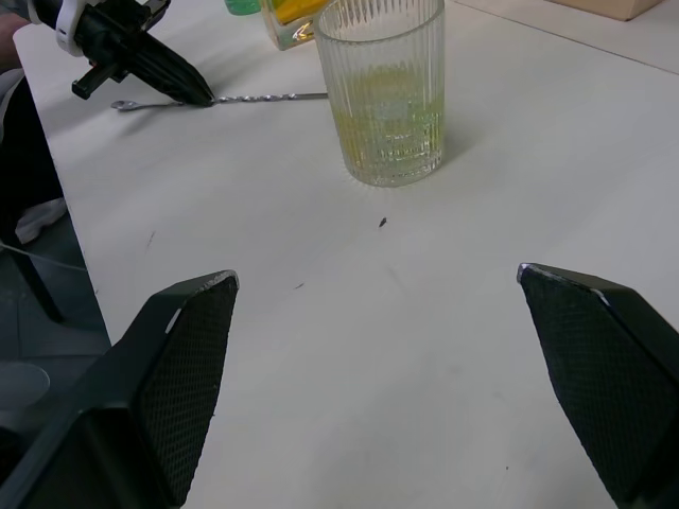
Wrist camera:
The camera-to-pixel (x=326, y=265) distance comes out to 23 centimetres.
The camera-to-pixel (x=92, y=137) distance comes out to 37 centimetres.
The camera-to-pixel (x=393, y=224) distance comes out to 25 centimetres.
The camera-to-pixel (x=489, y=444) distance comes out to 16 centimetres.
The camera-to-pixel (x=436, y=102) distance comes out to 24 centimetres.
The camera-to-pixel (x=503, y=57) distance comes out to 33 centimetres.
